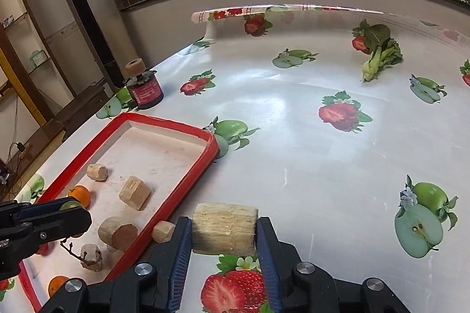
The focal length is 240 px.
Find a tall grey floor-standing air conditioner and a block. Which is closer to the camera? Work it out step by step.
Tall grey floor-standing air conditioner: at (98, 15), depth ≈ 142.1 cm
Block: at (135, 192), depth ≈ 25.6 cm
Depths: 25.6 < 142.1
Closer to the camera: block
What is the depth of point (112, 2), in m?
1.471
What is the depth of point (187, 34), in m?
1.597
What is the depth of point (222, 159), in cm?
28.9
